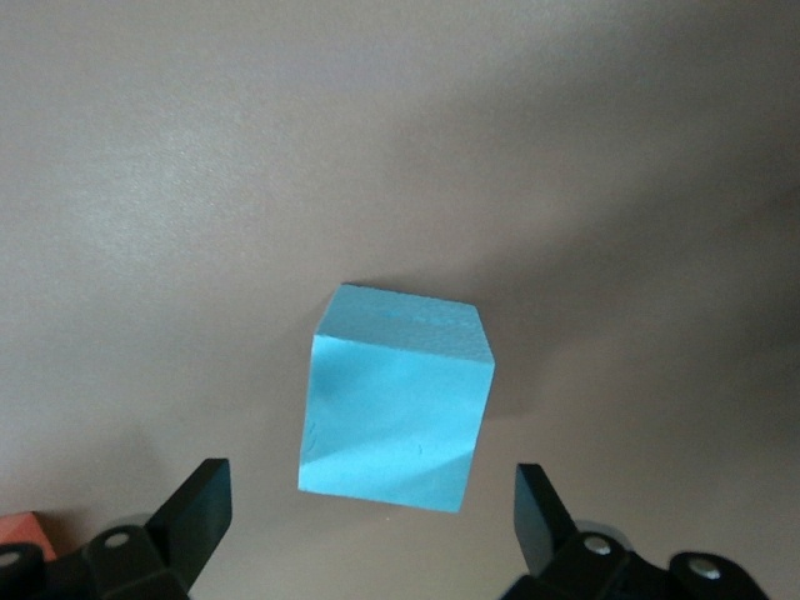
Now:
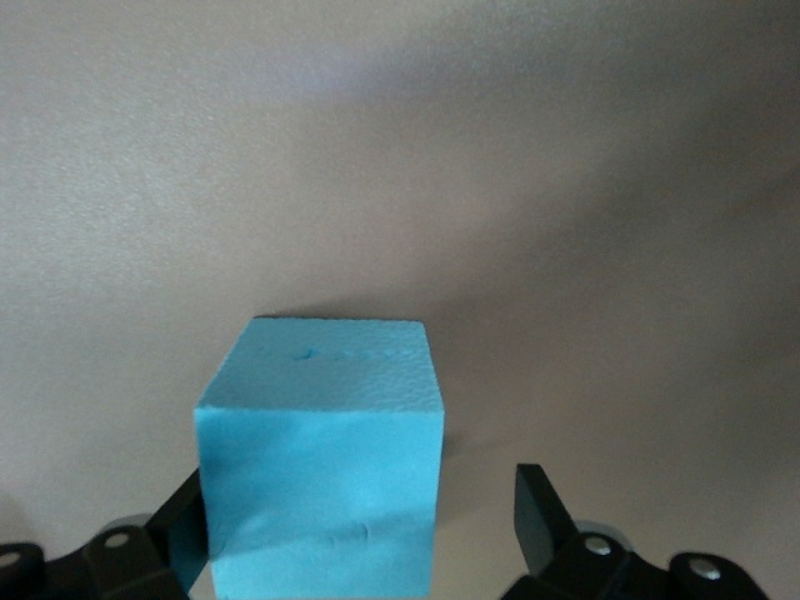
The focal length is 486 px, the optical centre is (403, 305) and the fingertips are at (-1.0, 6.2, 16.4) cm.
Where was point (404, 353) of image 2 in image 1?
[462, 324]
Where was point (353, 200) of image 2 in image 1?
[427, 200]
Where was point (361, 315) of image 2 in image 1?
[427, 294]
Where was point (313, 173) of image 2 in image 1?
[397, 178]
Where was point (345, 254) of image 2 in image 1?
[418, 243]
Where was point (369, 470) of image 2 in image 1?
[432, 402]
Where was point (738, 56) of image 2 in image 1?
[745, 95]
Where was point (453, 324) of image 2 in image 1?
[500, 308]
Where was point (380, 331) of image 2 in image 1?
[443, 307]
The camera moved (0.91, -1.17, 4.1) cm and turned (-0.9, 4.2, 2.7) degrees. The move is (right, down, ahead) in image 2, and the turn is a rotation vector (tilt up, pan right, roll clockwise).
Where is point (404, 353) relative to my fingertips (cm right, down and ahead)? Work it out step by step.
In image 1: (462, 324)
Lens distortion: small
With the camera's turn undone = (462, 324) rotated by (0.9, -4.2, -2.7) degrees = (427, 314)
Parallax in y = 314 - 353 = -39 px
Pixels from centre = 314 - 305 = 9 px
Depth = (focal length * move down - pixels from centre * move ahead) / parallax = (486 * (-1.17) - 9 * 4.1) / (-39) = (-568.62 - 36.9) / (-39) = -605.52 / (-39) = 15.5 cm
Right of the camera = (x - centre x) * depth / focal length = (404 - 403) * 15.5 / 486 = 0.0 cm
Down from the camera = (y - centre y) * depth / focal length = (353 - 305) * 15.5 / 486 = 1.5 cm
Offset = (right, down, depth) - fingertips = (0.0, 1.5, 15.5) - (-1.0, 6.2, 16.4) = (1.0, -4.7, -0.9) cm
Between the fingers? no
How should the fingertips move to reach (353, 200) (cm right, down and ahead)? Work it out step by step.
In image 1: (427, 200)
Lens distortion: small
With the camera's turn undone = (427, 200) rotated by (0.9, -4.2, -2.7) degrees = (386, 192)
Parallax in x = 386 - 353 = 33 px
Pixels from centre = 386 - 403 = -17 px
Depth = (focal length * move right - pixels from centre * move ahead) / parallax = (486 * 0.91 - (-17) * 4.1) / 33 = (442.26 - (-69.7)) / 33 = 511.96 / 33 = 15.5 cm
Right of the camera = (x - centre x) * depth / focal length = (353 - 403) * 15.5 / 486 = -1.6 cm
Down from the camera = (y - centre y) * depth / focal length = (200 - 305) * 15.5 / 486 = -3.3 cm
Offset = (right, down, depth) - fingertips = (-1.6, -3.3, 15.5) - (-1.0, 6.2, 16.4) = (-0.6, -9.5, -0.9) cm
Between the fingers? no
